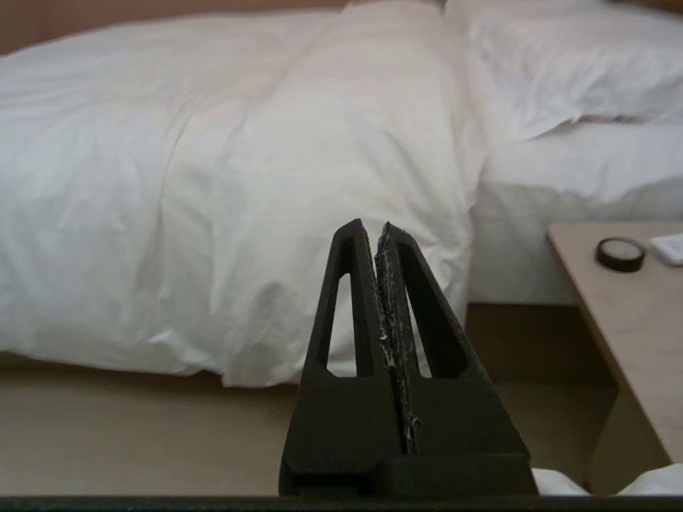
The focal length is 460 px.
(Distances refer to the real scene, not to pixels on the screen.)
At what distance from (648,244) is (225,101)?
2.421 ft

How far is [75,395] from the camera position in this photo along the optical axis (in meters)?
1.075

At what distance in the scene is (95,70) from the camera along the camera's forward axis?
123.8 centimetres

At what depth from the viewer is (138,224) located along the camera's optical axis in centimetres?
76.4

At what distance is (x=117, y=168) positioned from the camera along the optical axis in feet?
2.542

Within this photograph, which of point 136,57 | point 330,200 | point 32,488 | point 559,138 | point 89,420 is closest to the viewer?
point 330,200

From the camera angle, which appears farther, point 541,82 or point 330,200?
point 541,82

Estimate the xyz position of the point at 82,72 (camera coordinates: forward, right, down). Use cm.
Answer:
(122.9, -69.3, -49.1)

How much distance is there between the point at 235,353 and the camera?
0.722 m

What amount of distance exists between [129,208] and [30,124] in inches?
12.22

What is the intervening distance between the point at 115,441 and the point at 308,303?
0.629 m

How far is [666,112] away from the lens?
2.425ft

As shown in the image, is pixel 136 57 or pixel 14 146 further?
pixel 136 57

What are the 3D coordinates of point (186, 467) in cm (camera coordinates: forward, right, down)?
(91.5, -30.8, 42.1)

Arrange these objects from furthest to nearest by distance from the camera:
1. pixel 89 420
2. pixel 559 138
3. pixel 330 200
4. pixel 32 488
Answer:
pixel 89 420
pixel 32 488
pixel 559 138
pixel 330 200

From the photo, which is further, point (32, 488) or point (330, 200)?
point (32, 488)

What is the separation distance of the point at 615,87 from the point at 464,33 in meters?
0.818

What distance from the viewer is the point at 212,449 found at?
94.6 centimetres

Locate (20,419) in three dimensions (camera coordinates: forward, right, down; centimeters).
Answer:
(103.1, -72.0, 36.9)

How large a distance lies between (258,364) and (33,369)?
76.7cm

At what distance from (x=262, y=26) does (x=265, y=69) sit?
2.559 feet

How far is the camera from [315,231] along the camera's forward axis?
2.110ft

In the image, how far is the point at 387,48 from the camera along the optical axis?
36.54 inches
